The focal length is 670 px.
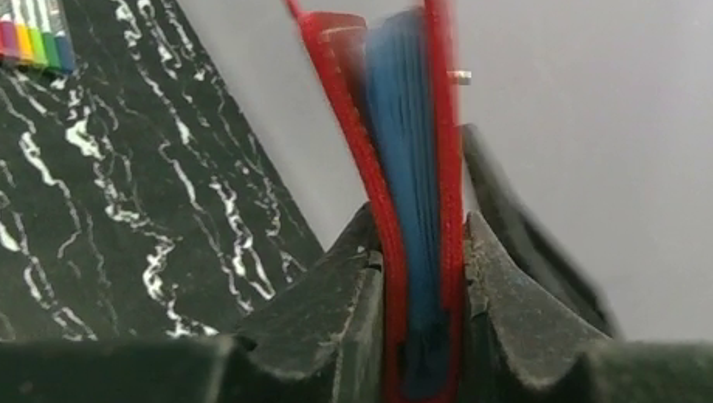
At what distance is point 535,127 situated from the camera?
2.323 feet

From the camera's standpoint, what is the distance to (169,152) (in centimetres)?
72.6

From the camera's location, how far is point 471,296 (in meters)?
0.10

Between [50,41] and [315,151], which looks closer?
[50,41]

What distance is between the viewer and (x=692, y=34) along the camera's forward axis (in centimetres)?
61.1

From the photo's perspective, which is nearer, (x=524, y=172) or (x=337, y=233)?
(x=524, y=172)

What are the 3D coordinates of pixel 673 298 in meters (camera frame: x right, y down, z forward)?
(0.332, 0.102, 0.677)

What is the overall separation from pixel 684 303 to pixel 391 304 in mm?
663

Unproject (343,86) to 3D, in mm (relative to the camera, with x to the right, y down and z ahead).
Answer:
(-2, -18, 105)

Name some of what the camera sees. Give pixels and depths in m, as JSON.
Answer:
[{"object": "card holder", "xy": [409, 120], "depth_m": 0.105}, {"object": "bench", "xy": [24, 199], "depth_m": 0.577}]

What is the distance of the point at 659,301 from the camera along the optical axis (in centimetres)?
68.5

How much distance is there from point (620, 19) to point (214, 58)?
1.640 ft

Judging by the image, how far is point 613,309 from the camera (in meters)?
0.71

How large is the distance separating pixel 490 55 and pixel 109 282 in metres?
0.44

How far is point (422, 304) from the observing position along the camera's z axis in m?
0.11

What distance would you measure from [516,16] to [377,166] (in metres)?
0.64

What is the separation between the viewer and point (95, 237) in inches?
23.95

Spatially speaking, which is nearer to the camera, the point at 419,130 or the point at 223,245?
the point at 419,130
